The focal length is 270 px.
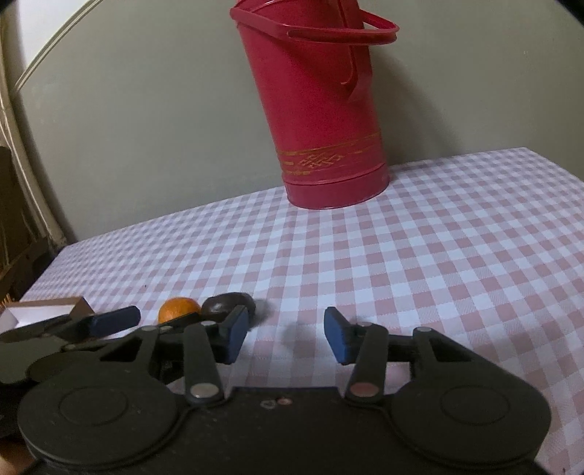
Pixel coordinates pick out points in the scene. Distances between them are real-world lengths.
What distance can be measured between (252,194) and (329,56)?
263 millimetres

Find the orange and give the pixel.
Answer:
(179, 310)

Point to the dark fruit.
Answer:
(226, 305)

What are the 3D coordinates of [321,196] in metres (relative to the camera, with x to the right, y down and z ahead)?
(0.044, -0.061, 0.327)

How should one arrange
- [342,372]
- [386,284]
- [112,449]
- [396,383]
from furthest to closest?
1. [386,284]
2. [342,372]
3. [396,383]
4. [112,449]

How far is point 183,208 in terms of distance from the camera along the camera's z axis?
0.531 meters

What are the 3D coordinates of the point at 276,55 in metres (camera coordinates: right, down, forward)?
(-0.010, -0.209, 0.243)

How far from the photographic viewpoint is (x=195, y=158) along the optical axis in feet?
1.544

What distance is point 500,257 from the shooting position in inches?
7.03

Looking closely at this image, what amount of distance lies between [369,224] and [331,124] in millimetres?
119

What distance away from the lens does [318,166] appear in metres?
0.310

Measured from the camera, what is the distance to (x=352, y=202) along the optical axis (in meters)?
0.324

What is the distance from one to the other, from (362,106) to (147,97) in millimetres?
394

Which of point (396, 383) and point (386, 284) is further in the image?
point (386, 284)

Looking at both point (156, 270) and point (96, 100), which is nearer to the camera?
point (156, 270)

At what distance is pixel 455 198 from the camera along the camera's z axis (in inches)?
10.77

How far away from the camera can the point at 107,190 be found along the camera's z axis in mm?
532

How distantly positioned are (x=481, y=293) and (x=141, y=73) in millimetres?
595

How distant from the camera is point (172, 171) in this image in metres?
0.490
